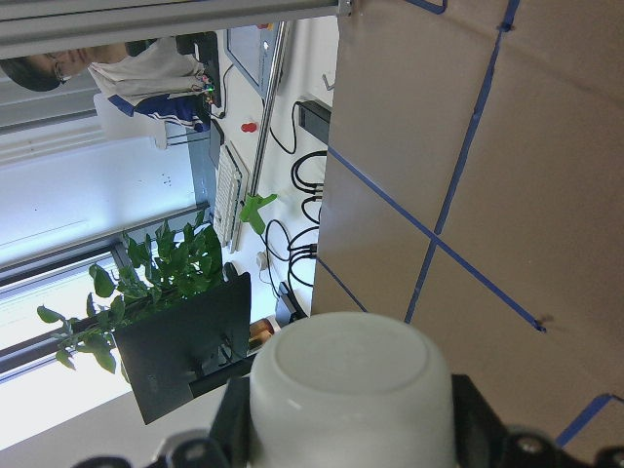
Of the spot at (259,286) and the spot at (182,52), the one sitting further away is the spot at (259,286).
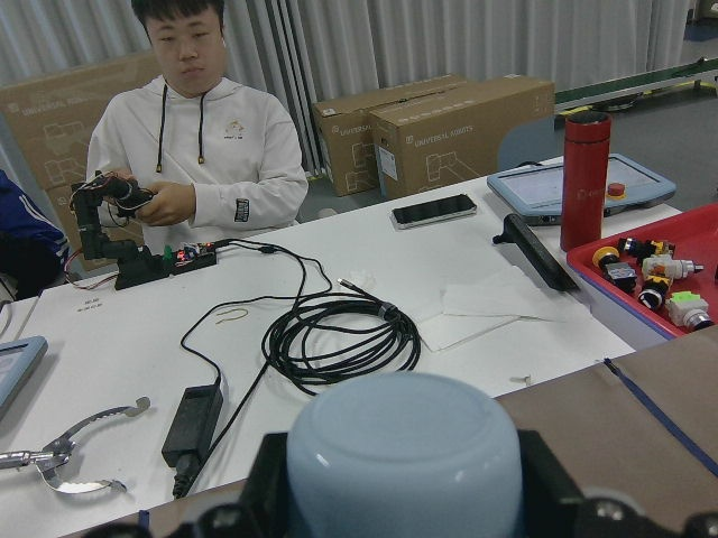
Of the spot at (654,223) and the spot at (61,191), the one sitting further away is the spot at (61,191).
